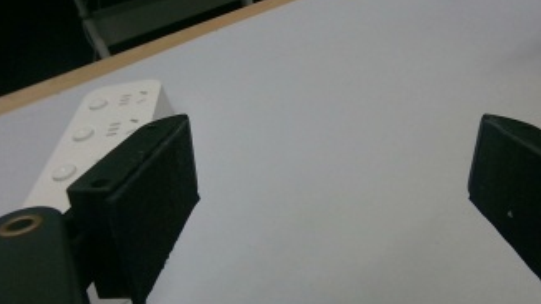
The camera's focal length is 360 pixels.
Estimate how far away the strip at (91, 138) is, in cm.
28.8
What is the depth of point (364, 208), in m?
0.229
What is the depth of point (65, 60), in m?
1.562
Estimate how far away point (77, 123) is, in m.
0.285
